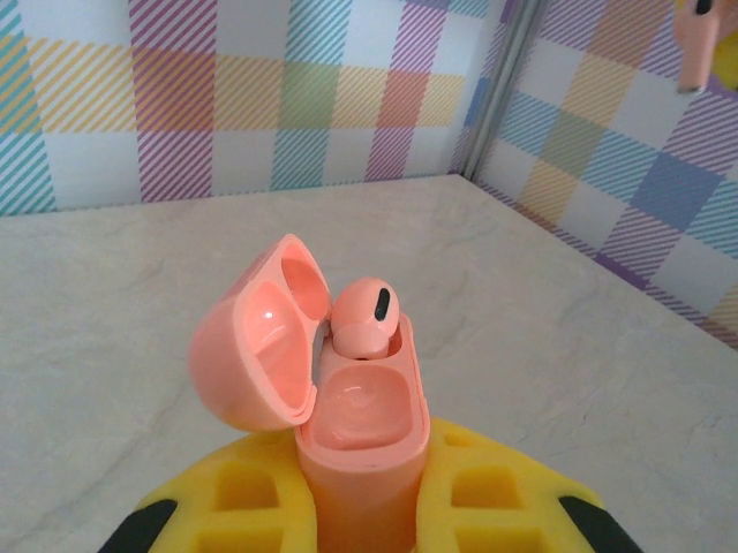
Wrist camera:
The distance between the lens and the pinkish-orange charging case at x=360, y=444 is 2.8 inches.
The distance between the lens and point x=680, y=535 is 12.9 inches.
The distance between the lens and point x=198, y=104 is 20.6 inches.
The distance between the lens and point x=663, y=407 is 17.3 inches.
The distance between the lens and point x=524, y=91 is 31.3 inches.
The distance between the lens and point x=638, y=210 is 27.2 inches.
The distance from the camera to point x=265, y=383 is 2.4 inches.
